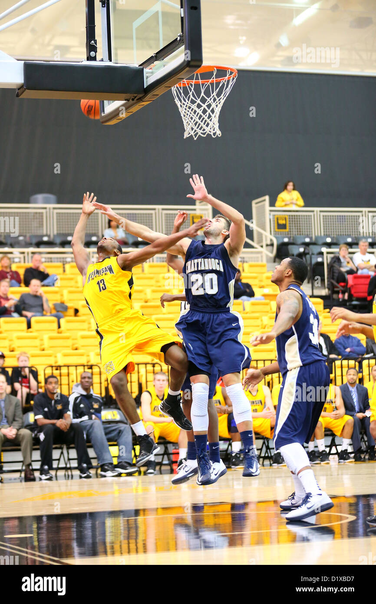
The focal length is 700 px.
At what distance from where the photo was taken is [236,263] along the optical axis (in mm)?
6383

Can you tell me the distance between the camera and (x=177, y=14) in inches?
216

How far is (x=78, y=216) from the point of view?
61.6 ft

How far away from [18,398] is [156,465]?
2.44 meters

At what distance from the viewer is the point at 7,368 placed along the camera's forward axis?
39.0 ft

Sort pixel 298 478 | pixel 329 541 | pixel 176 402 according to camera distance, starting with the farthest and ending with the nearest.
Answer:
pixel 176 402 → pixel 298 478 → pixel 329 541

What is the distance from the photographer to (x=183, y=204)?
72.2 ft

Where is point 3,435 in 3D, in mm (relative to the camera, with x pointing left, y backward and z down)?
(2611, -9953, 1887)

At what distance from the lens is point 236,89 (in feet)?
72.3

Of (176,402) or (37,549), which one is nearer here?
(37,549)

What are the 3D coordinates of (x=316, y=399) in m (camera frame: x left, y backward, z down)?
(-0.93, -5.09, 0.70)

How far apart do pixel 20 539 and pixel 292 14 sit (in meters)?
19.4

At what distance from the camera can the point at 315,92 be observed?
22859 millimetres

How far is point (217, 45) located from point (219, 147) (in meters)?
2.97

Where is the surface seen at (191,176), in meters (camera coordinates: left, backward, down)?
(-0.11, -21.64, -3.85)

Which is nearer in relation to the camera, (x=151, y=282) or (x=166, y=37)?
(x=166, y=37)

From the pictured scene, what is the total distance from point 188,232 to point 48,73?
164cm

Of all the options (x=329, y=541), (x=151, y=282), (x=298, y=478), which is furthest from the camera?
(x=151, y=282)

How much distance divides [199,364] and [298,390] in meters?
1.28

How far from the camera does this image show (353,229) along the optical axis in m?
20.4

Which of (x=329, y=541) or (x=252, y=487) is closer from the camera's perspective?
(x=329, y=541)

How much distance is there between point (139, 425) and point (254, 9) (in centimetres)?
1709
